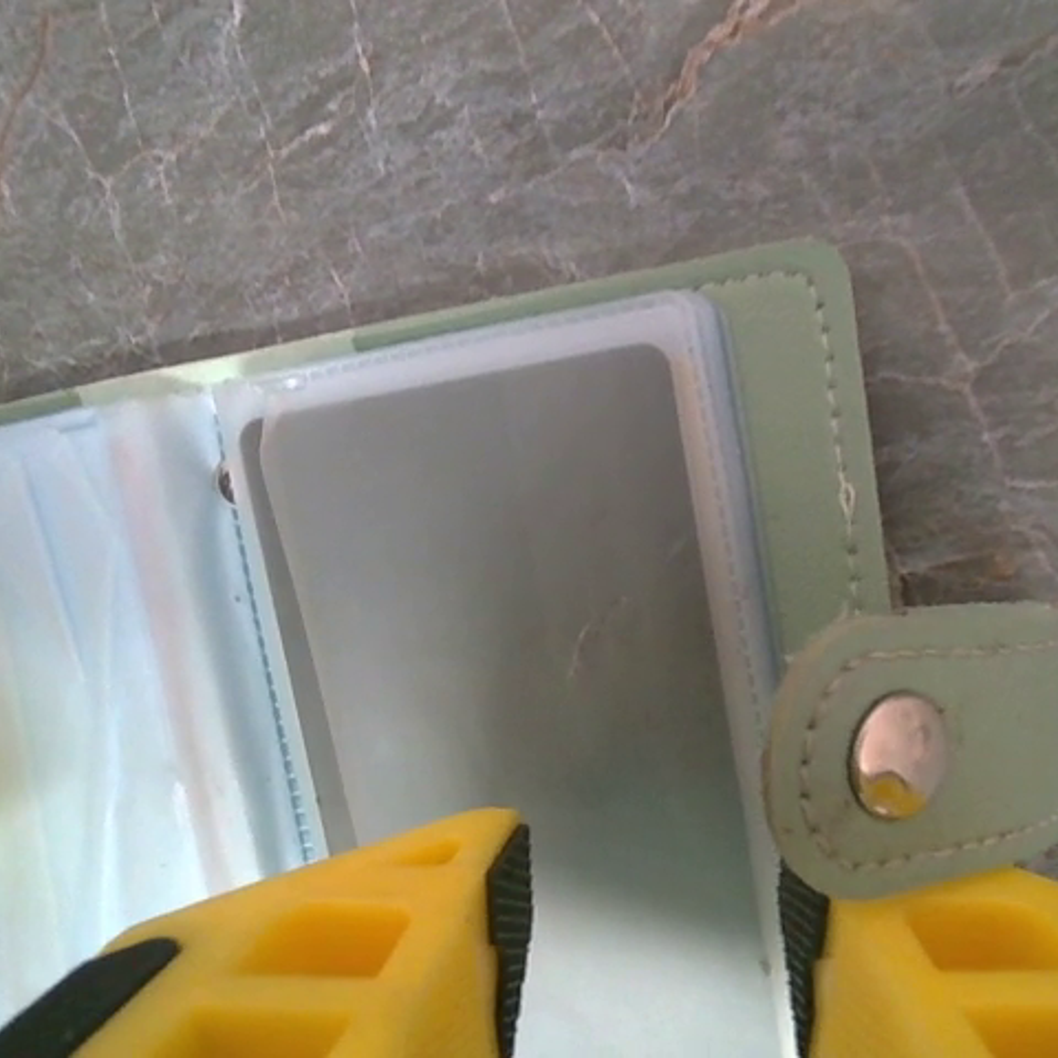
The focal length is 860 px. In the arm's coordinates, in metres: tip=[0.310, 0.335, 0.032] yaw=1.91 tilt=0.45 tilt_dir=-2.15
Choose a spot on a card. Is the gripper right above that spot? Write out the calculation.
Card: pixel (512, 616)
Going straight down, the gripper lands at: (669, 823)
Offset right in the picture: about -0.018 m
Offset up in the picture: about 0.023 m
Picture right, in the arm's axes = (cos(yaw), sin(yaw)) = (cos(1.91), sin(1.91)) = (-0.333, 0.943)
Picture up, in the arm's axes = (-sin(yaw), cos(yaw)) = (-0.943, -0.333)
Move = offset right * picture right + offset up * picture up = -0.018 * (-0.333, 0.943) + 0.023 * (-0.943, -0.333) = (-0.016, -0.025) m
Goal = tip + move = (0.310, 0.335) + (-0.016, -0.025) = (0.294, 0.310) m
Distance to move = sqrt((-0.016)^2 + (-0.025)^2) = 0.030 m
Lined up (within 0.02 m)? 0.030 >= 0.02, so no
